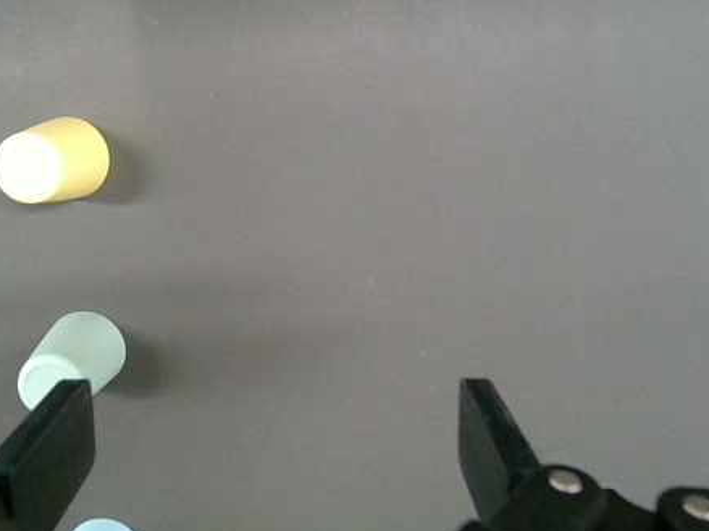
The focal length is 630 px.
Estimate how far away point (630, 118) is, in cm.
57.4
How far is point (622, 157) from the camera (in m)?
0.578
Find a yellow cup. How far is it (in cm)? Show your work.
Position in the image: (54, 162)
Edge pixels: (38, 124), (63, 199)
Apparent size = √((63 − 38)² + (199 − 124)²) = 79 px
Real size ≈ 6.4 cm
Depth = focal length × real size / apparent size = 630 × 6.4 / 79 = 51.0 cm
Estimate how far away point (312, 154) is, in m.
0.576
